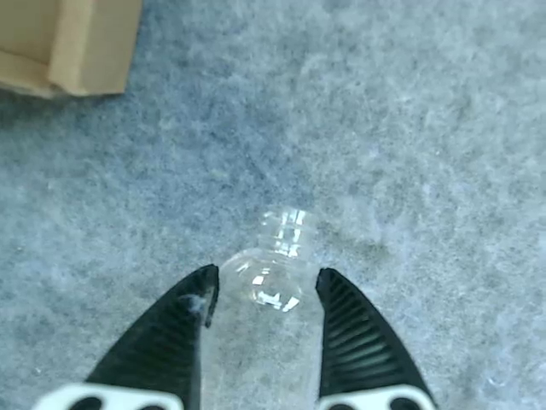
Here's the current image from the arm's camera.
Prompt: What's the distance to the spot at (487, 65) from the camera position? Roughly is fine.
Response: 5 inches.

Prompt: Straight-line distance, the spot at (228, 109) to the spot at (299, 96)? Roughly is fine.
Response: 1 inch.

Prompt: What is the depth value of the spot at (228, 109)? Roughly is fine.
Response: 5 inches.

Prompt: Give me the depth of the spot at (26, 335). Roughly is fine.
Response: 6 inches.

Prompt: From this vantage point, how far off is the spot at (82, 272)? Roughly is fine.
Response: 5 inches.

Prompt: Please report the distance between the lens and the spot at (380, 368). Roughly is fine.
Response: 3 inches.

